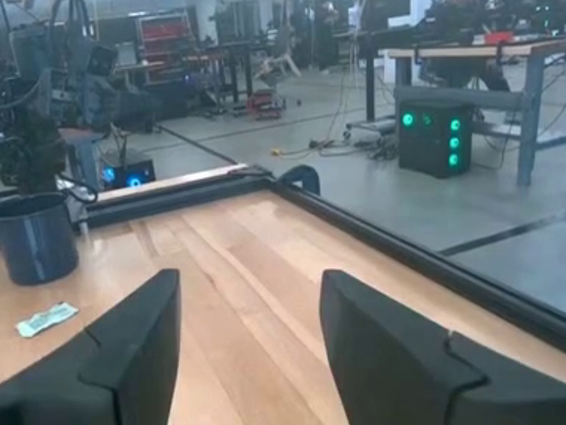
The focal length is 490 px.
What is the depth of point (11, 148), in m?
0.667
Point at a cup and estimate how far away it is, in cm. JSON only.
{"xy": [35, 239], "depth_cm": 56.6}
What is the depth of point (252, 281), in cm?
53.5
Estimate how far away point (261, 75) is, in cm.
487.1
